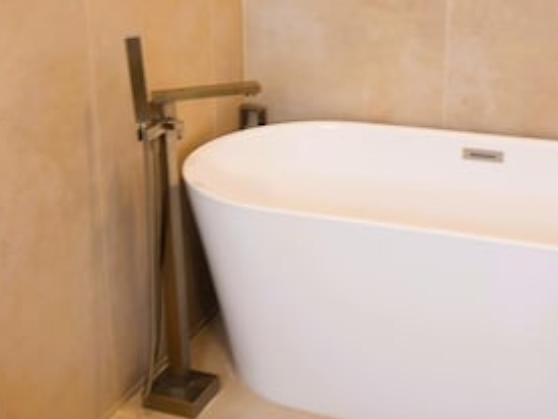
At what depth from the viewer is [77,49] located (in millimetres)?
2479

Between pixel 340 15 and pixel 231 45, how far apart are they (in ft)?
1.09

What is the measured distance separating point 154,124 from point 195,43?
436 millimetres

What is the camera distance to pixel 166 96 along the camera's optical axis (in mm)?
2630

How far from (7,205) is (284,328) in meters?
0.79

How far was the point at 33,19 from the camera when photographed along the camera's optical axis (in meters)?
2.31

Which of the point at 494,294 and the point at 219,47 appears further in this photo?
the point at 219,47

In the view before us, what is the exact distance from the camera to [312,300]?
105 inches

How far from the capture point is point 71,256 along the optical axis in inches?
101

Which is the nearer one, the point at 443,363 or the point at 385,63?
the point at 443,363

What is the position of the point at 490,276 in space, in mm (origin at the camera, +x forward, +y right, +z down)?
(2465, 468, 147)

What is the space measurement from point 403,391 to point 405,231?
44cm

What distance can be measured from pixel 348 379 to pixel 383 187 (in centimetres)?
64

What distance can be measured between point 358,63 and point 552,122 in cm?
57

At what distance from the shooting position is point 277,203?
3098mm

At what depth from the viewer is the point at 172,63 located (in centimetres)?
288

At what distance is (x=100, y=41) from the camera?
2551 millimetres

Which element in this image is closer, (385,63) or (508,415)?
(508,415)

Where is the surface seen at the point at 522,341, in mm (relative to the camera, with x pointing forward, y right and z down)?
(2505, 546, 294)

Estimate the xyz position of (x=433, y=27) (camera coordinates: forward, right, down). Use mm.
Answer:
(3065, 432, -510)

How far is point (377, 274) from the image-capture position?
2.57m
